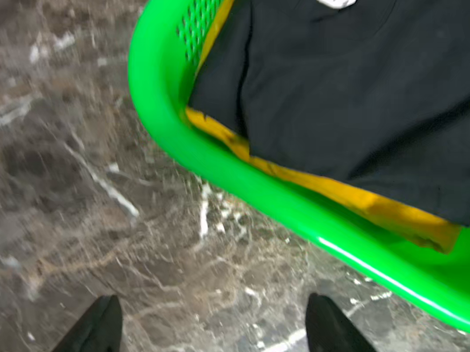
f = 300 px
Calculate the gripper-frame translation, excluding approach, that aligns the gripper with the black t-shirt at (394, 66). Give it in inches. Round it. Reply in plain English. The gripper is lined up with the black t-shirt at (394, 66) once it moves 5 in to the right and 1 in up.
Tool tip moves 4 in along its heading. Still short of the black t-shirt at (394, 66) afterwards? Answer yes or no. Yes
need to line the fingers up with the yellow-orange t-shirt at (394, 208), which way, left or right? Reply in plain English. To line up with the yellow-orange t-shirt at (394, 208), the gripper must shift right.
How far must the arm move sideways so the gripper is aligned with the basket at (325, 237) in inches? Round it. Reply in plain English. Lining my fingers up with the basket at (325, 237) takes a sideways move of 2 in to the right.
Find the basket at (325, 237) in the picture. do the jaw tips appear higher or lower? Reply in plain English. In the picture, the jaw tips appear lower than the basket at (325, 237).
